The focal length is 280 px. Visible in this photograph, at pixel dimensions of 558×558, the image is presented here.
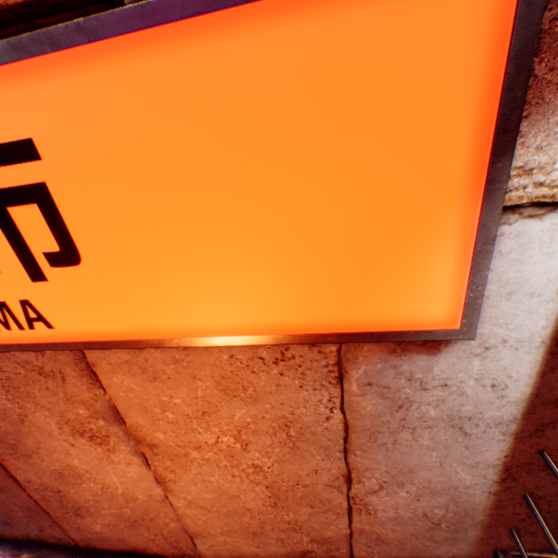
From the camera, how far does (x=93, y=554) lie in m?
4.20

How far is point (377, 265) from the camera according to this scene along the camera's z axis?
4.65 feet

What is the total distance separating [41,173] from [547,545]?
196 inches

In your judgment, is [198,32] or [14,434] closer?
[198,32]

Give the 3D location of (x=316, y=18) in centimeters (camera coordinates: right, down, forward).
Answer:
(13, -95, 101)

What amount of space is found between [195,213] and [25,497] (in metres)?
4.90

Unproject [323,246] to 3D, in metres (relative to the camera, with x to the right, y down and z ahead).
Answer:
(0.22, -0.17, 1.41)

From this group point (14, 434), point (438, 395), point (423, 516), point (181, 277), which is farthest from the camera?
point (14, 434)

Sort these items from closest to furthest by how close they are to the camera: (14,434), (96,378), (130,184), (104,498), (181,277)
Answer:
(130,184) < (181,277) < (96,378) < (14,434) < (104,498)

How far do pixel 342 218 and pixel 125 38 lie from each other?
45.5 inches

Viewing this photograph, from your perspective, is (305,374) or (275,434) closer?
(305,374)

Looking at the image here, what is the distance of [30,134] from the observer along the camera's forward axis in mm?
1340

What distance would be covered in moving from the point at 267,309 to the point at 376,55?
4.08ft

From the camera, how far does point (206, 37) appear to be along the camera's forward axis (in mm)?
1082

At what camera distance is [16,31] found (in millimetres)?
1248

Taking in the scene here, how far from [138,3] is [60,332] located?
6.36 feet

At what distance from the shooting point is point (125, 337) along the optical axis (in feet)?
6.18

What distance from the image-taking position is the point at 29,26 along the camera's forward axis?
1.23m

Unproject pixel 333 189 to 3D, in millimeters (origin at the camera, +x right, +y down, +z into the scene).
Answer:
(249, -409, 1277)

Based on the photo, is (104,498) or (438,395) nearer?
(438,395)

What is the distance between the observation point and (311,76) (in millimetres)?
1095

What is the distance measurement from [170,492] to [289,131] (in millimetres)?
3759

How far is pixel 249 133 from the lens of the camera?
1.22 m
